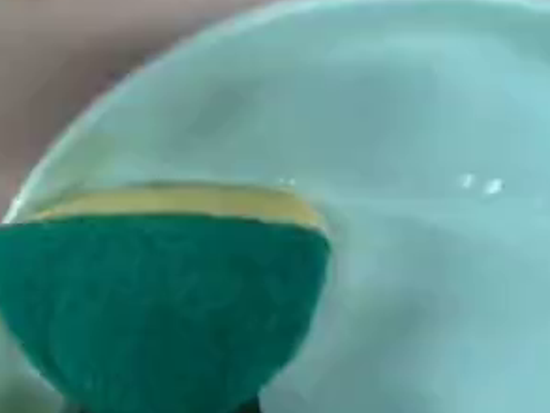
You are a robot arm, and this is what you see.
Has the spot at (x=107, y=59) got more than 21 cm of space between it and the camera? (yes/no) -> no
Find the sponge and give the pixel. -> (x=151, y=306)
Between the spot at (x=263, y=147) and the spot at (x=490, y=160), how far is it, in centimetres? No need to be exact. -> The segment joining the spot at (x=490, y=160) and the spot at (x=263, y=147) has a length of 5 cm.
